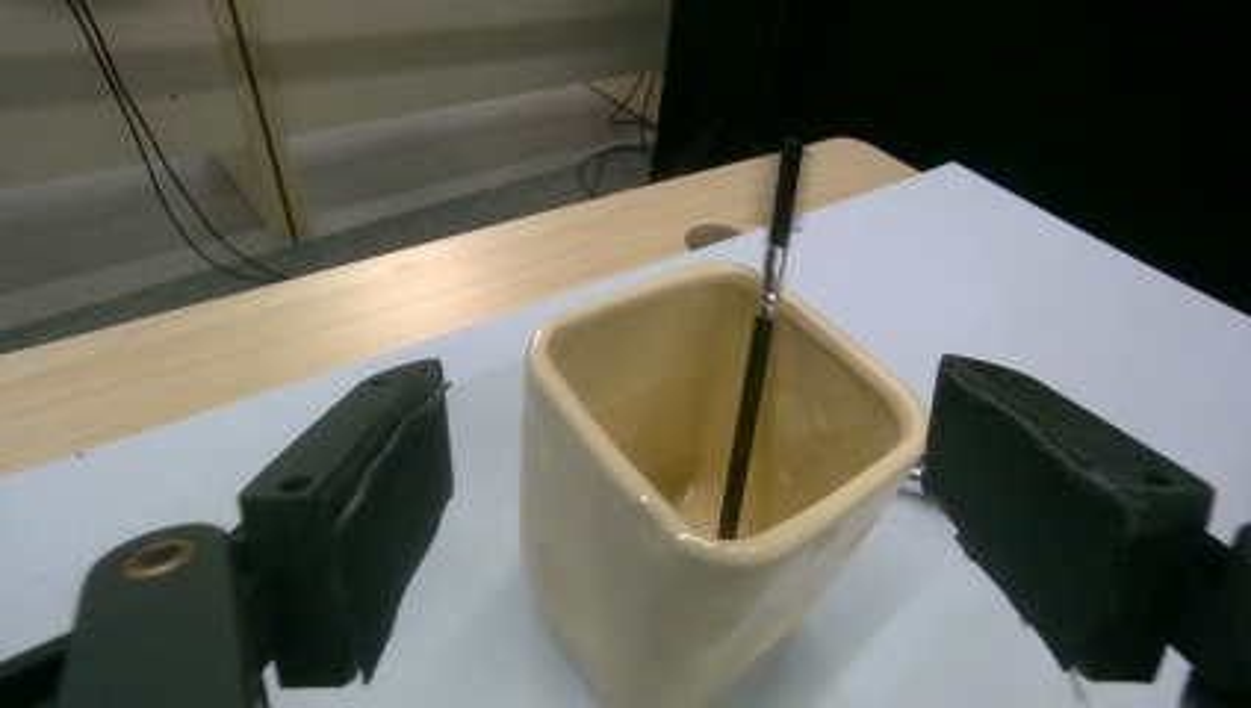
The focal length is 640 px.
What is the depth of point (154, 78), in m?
1.04
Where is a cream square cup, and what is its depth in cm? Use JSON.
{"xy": [671, 603], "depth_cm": 13.4}
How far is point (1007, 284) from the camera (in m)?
0.41
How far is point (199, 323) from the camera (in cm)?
32.1
